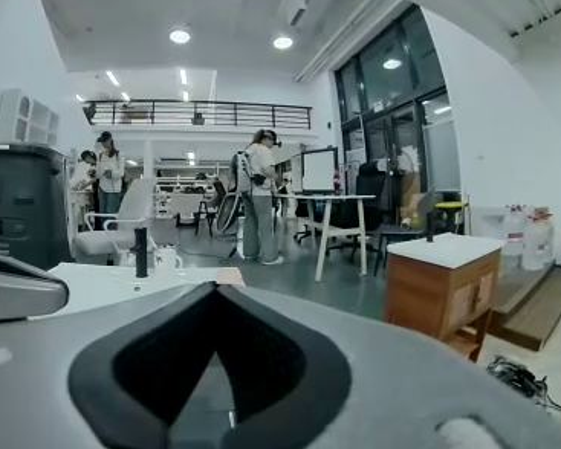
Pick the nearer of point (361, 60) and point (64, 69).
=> point (64, 69)
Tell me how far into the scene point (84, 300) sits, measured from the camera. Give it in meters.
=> 0.48 metres
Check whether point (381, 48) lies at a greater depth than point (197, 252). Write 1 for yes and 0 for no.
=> 1
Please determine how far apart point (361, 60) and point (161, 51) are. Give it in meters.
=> 5.74 metres
